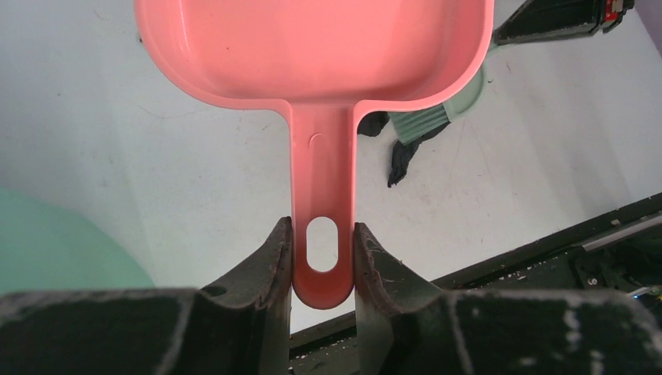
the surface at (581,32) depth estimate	29.4 centimetres
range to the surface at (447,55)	14.7 centimetres
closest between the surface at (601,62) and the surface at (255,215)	The surface at (255,215)
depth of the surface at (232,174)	42.7 centimetres
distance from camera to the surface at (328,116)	13.1 centimetres
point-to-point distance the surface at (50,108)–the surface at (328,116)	45.0 centimetres
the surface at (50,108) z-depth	40.9 centimetres
